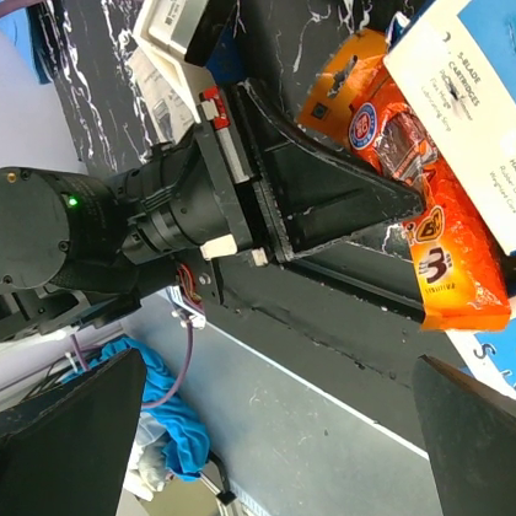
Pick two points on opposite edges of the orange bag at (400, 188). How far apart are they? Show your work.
Actual size ~ 17.1 cm
Endpoints: (331, 62), (478, 330)
Size in pixels = sqrt((478 - 331)**2 + (330 - 62)**2) = 306 px
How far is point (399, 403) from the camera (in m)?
0.383
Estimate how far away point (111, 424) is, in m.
0.121
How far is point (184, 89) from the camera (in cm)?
24.6
